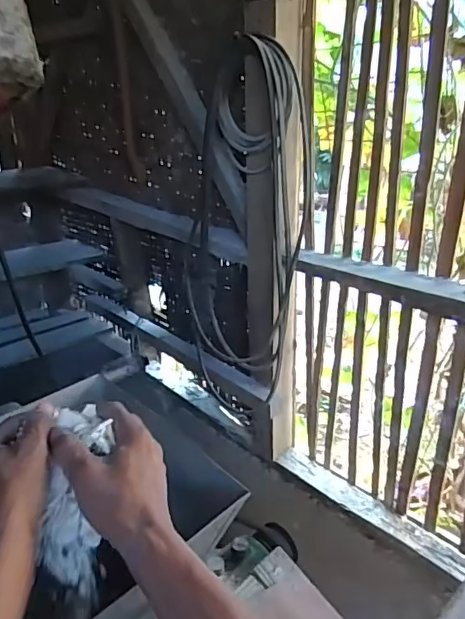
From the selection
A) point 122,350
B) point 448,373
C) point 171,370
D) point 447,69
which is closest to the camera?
point 448,373

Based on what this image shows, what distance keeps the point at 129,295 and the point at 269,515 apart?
2.726 ft

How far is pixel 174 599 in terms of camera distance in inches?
13.27

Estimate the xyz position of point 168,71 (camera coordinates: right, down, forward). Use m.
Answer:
(-0.161, -0.598, 1.248)

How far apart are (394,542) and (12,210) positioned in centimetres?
173.1

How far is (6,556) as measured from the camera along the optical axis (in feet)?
1.08

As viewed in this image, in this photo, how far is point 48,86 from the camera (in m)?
1.64

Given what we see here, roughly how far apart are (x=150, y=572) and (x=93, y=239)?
1.68 m

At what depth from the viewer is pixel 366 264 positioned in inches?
40.91

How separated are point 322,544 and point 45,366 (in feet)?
3.90

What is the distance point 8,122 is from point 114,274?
25.93 inches

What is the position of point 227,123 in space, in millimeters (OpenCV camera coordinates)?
(-11, -402, 1072)

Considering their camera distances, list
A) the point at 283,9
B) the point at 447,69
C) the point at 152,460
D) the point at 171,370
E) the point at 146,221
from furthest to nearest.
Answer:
the point at 171,370 > the point at 146,221 > the point at 447,69 > the point at 283,9 > the point at 152,460

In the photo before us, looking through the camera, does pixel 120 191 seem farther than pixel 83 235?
No

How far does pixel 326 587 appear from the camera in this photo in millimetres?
1314

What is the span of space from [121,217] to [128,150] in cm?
21.1

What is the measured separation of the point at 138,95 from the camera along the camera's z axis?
1.33m

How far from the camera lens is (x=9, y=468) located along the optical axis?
370 millimetres

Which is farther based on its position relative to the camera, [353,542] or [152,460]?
[353,542]

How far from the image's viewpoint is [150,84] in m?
1.31

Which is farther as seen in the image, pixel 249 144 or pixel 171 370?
pixel 171 370

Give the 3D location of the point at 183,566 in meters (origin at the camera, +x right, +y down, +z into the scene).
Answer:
(-0.034, 0.177, 0.343)

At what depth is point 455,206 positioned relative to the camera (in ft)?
2.94
